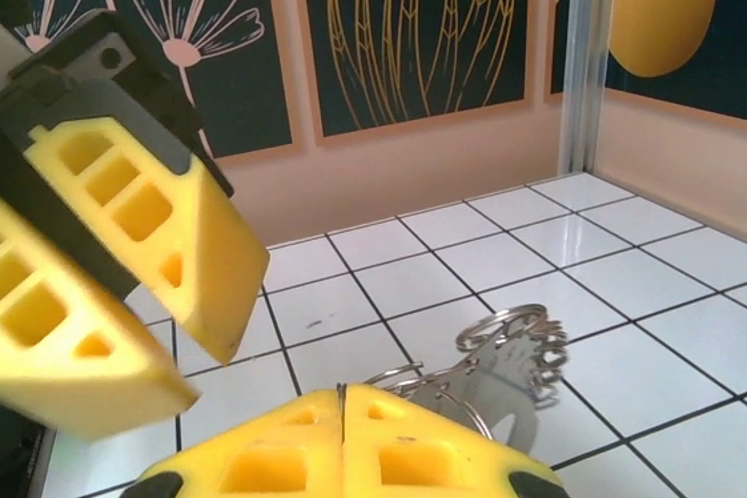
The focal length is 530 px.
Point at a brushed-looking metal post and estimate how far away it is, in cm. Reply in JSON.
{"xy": [582, 31], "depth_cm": 73.4}
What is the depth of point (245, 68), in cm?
64.4
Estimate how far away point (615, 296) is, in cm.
50.3
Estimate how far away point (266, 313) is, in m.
0.546
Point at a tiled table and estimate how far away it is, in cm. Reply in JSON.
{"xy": [653, 298], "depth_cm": 49.2}
